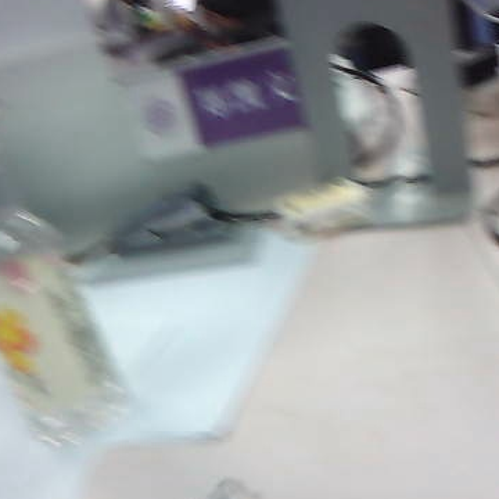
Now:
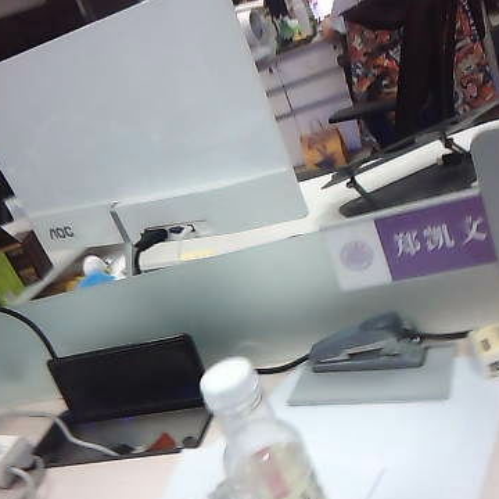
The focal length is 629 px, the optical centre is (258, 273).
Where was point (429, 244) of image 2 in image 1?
[236, 106]
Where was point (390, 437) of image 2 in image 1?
[185, 297]
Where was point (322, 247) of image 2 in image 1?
[123, 108]
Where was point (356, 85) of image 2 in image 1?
hidden
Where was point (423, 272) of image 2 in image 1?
[231, 139]
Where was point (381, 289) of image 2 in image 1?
[188, 161]
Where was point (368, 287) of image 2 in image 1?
[173, 157]
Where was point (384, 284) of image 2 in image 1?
[191, 154]
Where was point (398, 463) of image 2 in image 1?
[190, 317]
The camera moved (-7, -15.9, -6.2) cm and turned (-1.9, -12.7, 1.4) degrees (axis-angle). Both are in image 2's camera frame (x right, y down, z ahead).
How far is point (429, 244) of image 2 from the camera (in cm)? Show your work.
In image 1: (236, 106)
Lens distortion: small
Corrected for the turn = (236, 106) rotated by (1.9, 12.7, -1.4) degrees = (373, 79)
Disparity in y = 79 - 244 = -165 px
Pixels from centre = 79 - 273 = -194 px
Depth = (focal length · move down - pixels from centre · move ahead) / disparity = (629 · (-15.9) - (-194) · (-6.2)) / (-165) = (-10001.1 - 1202.8) / (-165) = -11203.9 / (-165) = 67.9 cm
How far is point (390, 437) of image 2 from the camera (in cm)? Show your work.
In image 1: (185, 297)
Lens distortion: small
Corrected for the turn = (185, 297) rotated by (1.9, 12.7, -1.4) degrees = (325, 276)
Disparity in y = 276 - 437 = -161 px
Pixels from centre = 276 - 273 = 3 px
Depth = (focal length · move down - pixels from centre · move ahead) / disparity = (629 · (-15.9) - 3 · (-6.2)) / (-161) = (-10001.1 - (-18.6)) / (-161) = -9982.5 / (-161) = 62.0 cm
